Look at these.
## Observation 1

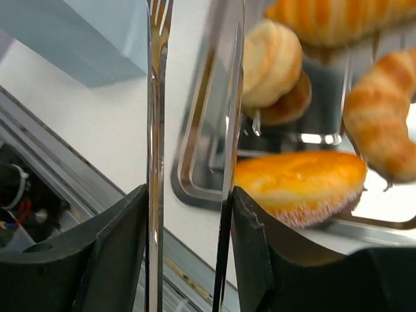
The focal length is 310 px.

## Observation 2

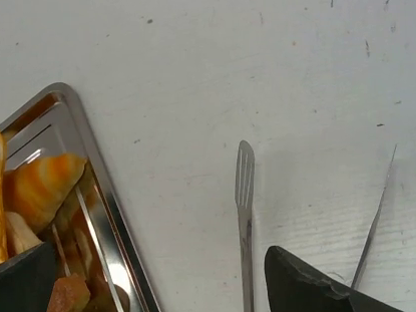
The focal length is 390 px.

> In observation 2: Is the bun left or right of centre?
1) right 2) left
2) left
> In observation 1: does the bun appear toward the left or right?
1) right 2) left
1) right
